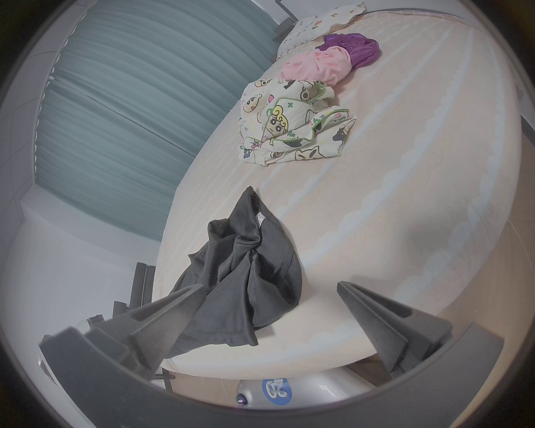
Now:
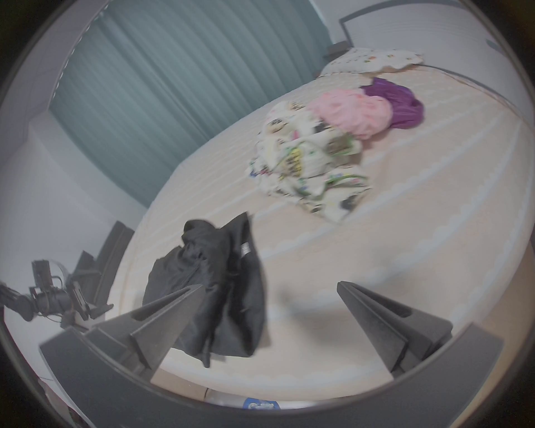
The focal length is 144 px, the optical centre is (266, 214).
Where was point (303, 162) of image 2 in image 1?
[285, 117]
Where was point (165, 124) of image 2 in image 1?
[151, 155]
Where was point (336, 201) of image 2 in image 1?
[328, 138]
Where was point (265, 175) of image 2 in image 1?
[257, 148]
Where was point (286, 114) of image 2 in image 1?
[257, 92]
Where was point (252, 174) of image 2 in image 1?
[245, 156]
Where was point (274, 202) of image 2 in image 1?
[273, 168]
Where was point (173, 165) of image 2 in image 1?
[171, 191]
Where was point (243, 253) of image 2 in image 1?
[260, 222]
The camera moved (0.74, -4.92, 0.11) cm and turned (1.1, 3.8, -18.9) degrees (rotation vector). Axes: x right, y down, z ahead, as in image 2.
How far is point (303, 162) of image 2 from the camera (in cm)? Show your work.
In image 1: (285, 117)
Lens distortion: too large to triangulate
Estimated depth ≈ 17.9 cm
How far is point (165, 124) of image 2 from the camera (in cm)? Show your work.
In image 1: (151, 155)
Lens distortion: too large to triangulate
Estimated depth ≈ 121.3 cm
